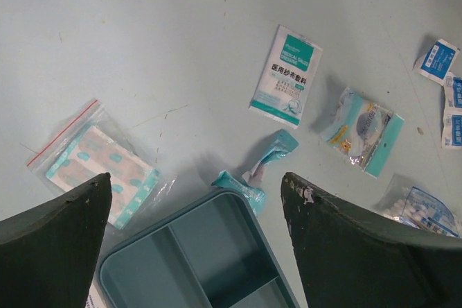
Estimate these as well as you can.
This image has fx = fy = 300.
**Question:** What advance is still needed to bring the fingertips level with the teal divided tray located at (x=199, y=263) (centimetres)? Leave out the unit.
**Answer:** 2.1

